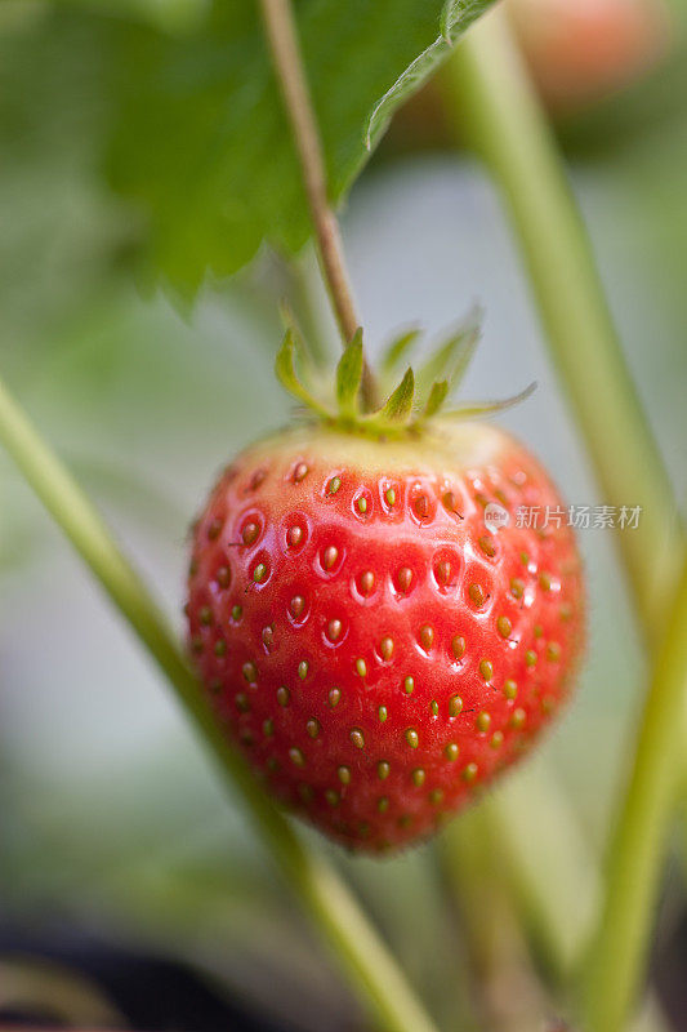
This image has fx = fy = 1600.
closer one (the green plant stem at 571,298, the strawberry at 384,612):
the strawberry
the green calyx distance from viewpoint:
11.5 centimeters
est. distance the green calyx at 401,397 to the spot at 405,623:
1.6 centimeters
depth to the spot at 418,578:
11.4 centimeters
